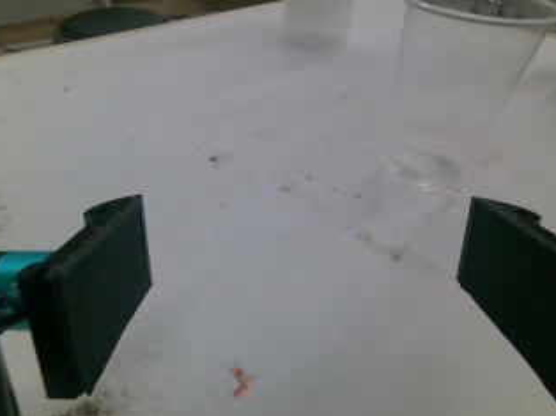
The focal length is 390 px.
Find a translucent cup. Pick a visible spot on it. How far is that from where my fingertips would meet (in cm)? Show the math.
Where the fingertips would meet: pixel (302, 237), depth ≈ 11.4 cm
Translucent cup: pixel (317, 18), depth ≈ 37.2 cm
Forward = object depth - fingertip depth = 37.2 - 11.4 = 25.8 cm
Right of the fingertips ≈ 3.7 cm
Down from the fingertips ≈ -19.6 cm
Total distance = √(forward² + right² + down²) = √(25.8² + 3.7² + (-19.6)²) = 32.6 cm
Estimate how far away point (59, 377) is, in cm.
6.9
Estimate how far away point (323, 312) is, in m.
0.155
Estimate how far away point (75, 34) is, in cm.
102.3
